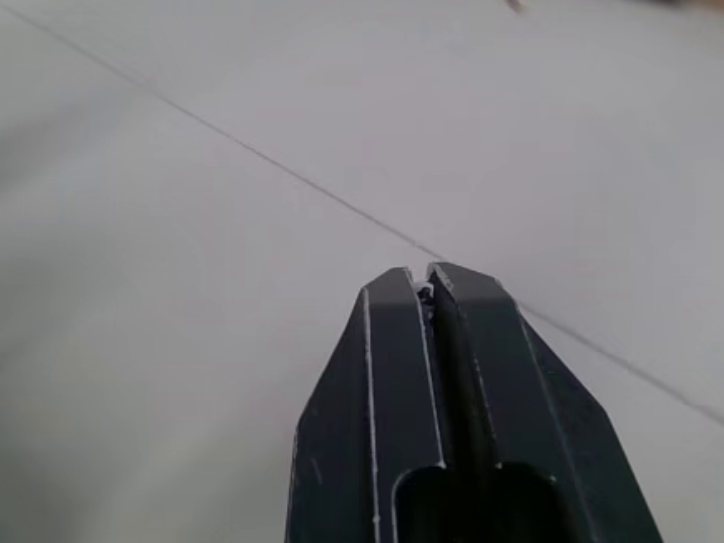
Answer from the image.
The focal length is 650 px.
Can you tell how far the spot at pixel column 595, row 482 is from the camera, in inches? Around 2.4 inches
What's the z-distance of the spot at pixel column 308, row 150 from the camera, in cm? Around 29.5 centimeters
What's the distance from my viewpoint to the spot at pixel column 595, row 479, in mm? Around 61 millimeters
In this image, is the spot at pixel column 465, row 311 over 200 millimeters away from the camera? No
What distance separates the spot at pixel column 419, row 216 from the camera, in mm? Around 264 millimeters
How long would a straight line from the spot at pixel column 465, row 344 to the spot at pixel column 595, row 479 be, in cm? Around 1.9 centimeters
